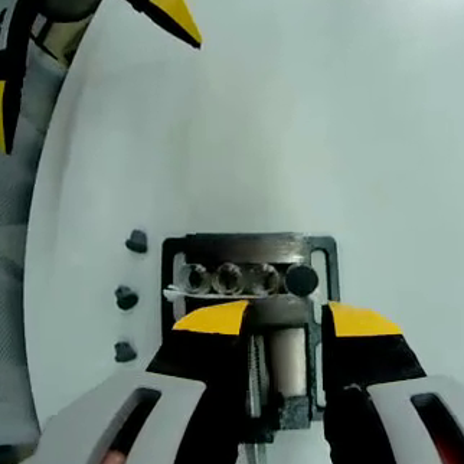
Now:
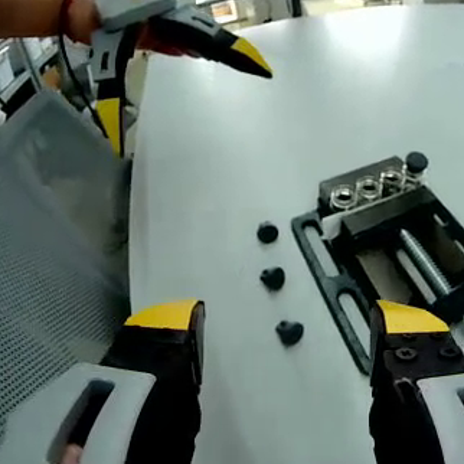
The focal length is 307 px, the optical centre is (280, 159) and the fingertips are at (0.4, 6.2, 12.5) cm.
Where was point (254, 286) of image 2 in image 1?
[111, 293]
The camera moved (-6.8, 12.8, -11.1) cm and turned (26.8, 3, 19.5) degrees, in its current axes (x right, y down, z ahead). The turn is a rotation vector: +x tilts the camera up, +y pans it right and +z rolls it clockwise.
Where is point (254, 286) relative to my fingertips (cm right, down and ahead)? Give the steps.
Same point in image 1: (111, 293)
Lens distortion: too large to triangulate
Depth ≈ 23.1 cm
Right of the camera ≈ -2.1 cm
Down from the camera ≈ 10.2 cm
From the fingertips = (right, down, depth) − fingertips = (-2.1, 10.2, 23.1) − (0.4, 6.2, 12.5) = (-2.5, 4.0, 10.6) cm
Would closing now pinch that exact spot? no
